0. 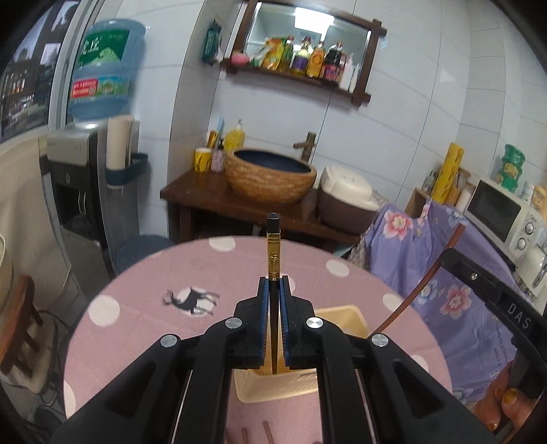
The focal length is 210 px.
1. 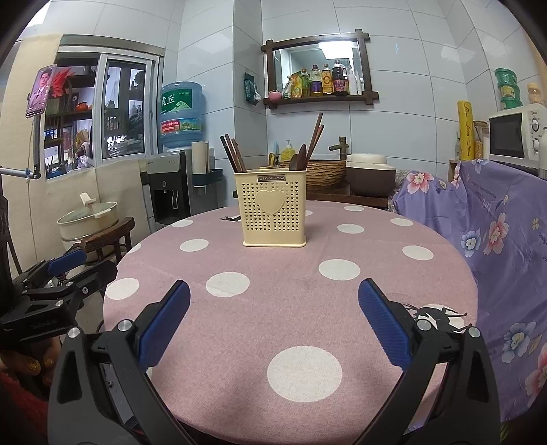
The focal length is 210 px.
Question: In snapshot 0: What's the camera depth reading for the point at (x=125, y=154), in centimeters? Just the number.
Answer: 50.7

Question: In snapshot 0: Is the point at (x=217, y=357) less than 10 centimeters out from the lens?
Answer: yes

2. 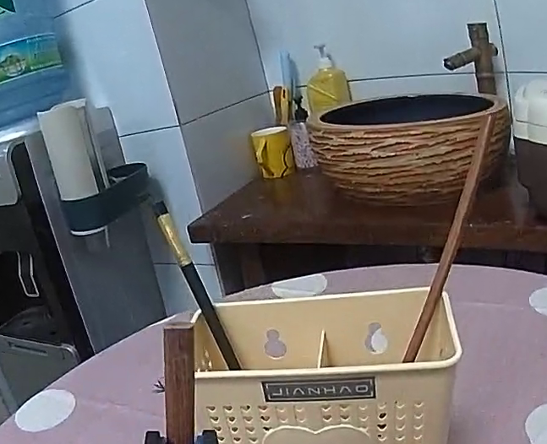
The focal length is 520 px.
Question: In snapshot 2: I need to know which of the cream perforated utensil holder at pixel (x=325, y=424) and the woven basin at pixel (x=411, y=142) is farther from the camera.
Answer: woven basin

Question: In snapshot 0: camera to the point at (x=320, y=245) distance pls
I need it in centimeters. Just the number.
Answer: 81.9

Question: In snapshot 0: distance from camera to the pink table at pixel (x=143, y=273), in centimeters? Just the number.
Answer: 37.3

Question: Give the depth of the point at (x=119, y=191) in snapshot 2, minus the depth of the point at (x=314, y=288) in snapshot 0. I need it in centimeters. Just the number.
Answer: 44.0

